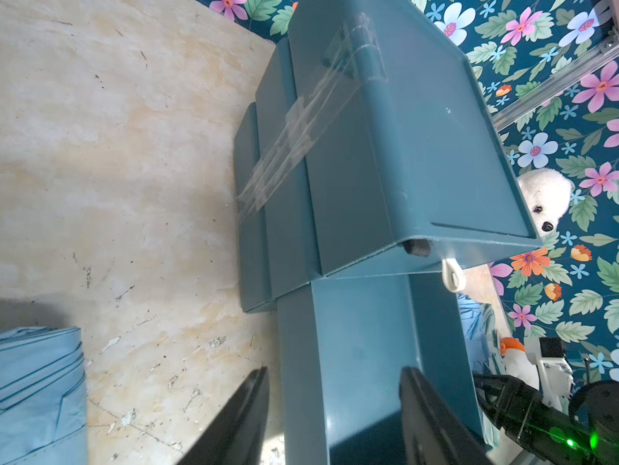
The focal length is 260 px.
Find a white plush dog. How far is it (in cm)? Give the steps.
Position in the image: (546, 188)
Edge pixels: (539, 169), (559, 218)
Size in pixels = √((559 - 539)² + (218 - 169)²) = 53 px
Physical size ≈ 9.8 cm
Depth = focal length · physical size / size in pixels = 260 · 9.8 / 53 = 48.1 cm
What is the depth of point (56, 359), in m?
0.17
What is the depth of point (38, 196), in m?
0.21
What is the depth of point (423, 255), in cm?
14.8
